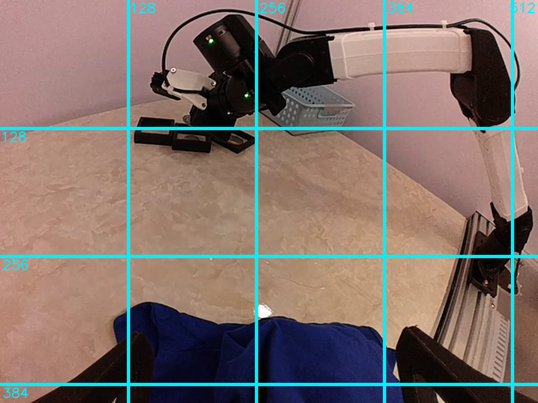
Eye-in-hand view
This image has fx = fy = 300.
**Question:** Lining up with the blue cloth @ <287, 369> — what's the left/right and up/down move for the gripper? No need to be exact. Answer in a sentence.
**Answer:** The lateral and vertical move bringing the gripper in line with the blue cloth @ <287, 369> is 0.01 meters right and 0.09 meters down.

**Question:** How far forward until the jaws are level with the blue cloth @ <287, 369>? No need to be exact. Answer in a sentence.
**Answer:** The gripper's remaining advance to be level with the blue cloth @ <287, 369> is 0.05 meters.

